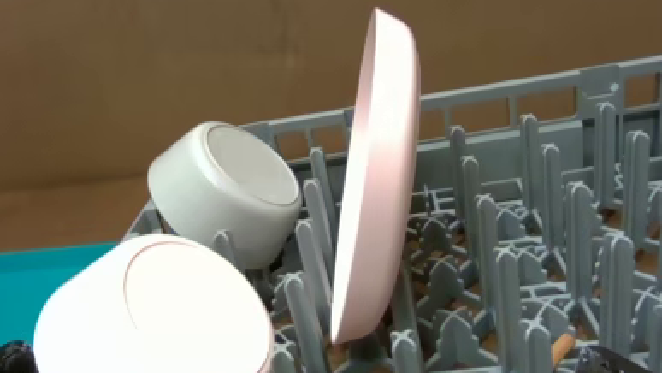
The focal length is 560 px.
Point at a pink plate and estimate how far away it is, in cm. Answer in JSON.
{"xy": [377, 173], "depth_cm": 23.2}
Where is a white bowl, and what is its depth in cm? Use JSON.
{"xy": [158, 353], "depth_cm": 23.3}
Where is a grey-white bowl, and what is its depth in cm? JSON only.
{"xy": [224, 190], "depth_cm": 36.7}
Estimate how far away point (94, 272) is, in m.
0.259
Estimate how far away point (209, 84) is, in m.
0.643
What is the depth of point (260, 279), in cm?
42.0
